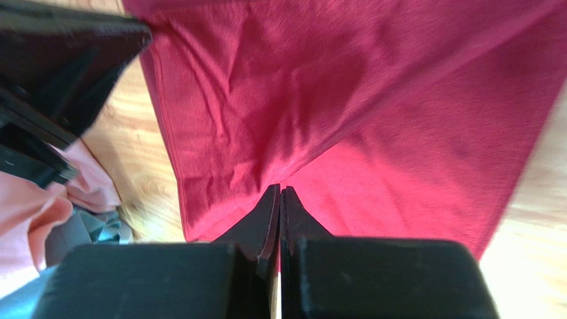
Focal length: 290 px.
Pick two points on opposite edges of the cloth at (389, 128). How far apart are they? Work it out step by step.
Actual size ~ 24.4 cm
Endpoints: (161, 128), (541, 128)
Size in the image = 541 - 161 = 380 px
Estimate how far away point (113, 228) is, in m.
0.456
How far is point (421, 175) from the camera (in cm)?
14.6
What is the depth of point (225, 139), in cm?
21.6
